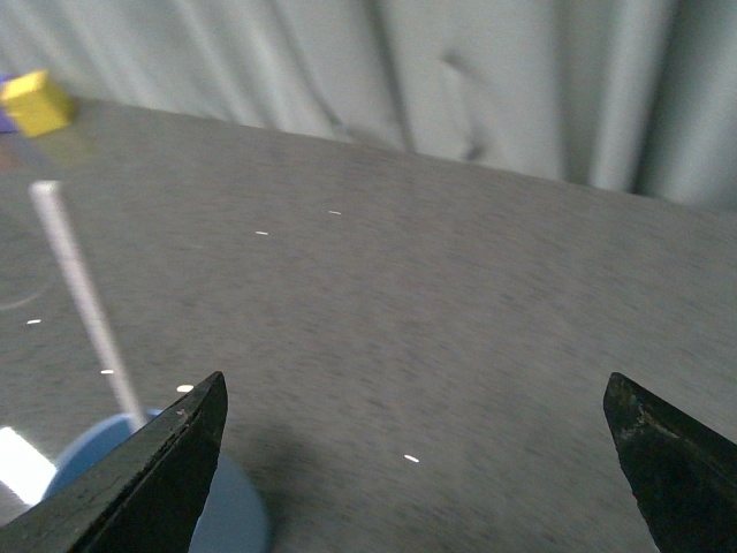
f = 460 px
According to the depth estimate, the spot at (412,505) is 26.6 cm from the camera.
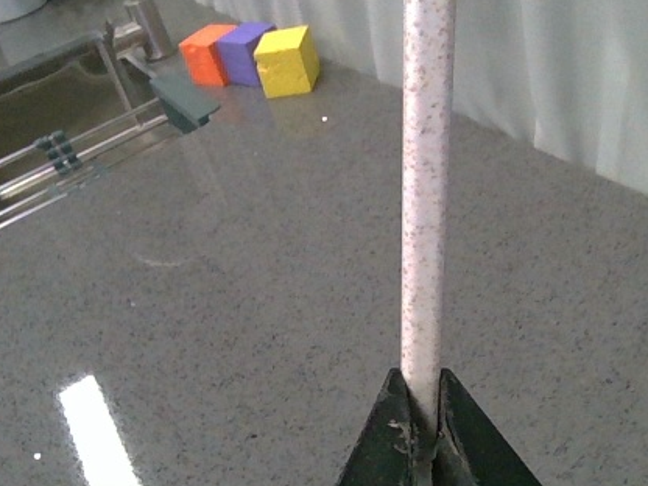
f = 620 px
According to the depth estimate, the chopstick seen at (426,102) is 7.6 cm from the camera.
